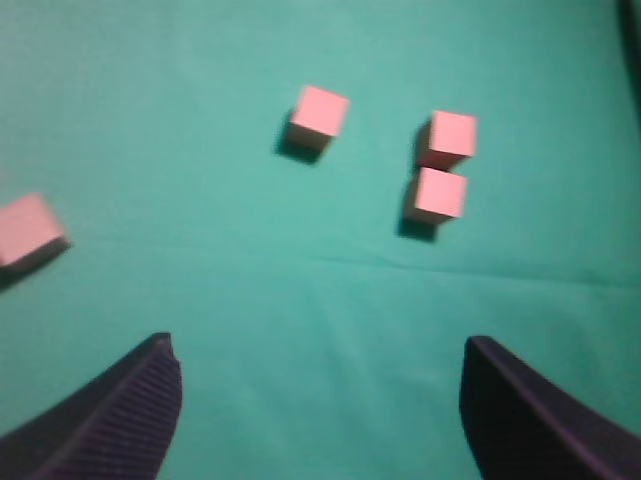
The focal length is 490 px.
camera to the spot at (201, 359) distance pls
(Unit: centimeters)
29.9

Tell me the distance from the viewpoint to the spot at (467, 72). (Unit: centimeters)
39.1

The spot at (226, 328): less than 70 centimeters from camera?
yes

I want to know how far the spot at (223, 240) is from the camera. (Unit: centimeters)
31.8

